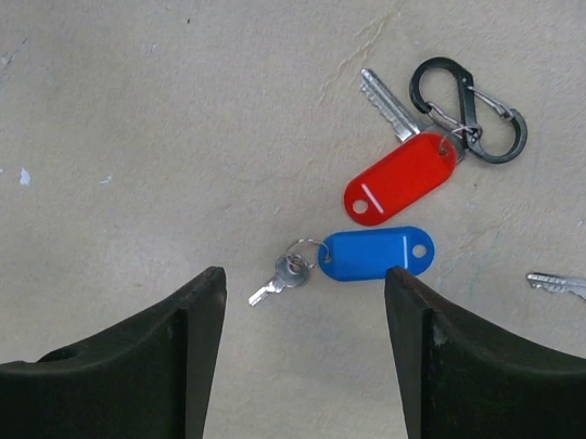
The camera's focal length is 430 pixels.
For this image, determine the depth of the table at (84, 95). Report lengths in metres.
Approx. 0.180 metres.

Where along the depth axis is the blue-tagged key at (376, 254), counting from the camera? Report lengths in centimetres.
Approx. 17.9 centimetres.

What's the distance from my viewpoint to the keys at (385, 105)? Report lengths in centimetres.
Approx. 16.8 centimetres.

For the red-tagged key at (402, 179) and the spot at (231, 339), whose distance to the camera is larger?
The spot at (231, 339).

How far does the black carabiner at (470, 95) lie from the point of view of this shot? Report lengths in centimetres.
Approx. 15.9 centimetres.

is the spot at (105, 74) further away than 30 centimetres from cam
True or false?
False.

